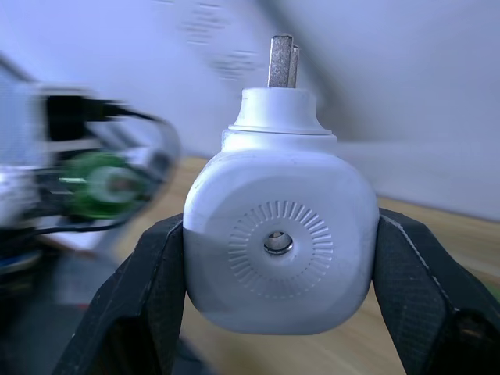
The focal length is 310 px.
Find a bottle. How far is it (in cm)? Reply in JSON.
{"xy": [282, 216], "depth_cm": 8.5}
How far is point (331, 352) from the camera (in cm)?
30.3
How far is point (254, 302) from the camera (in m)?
0.09
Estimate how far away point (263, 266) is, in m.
0.09
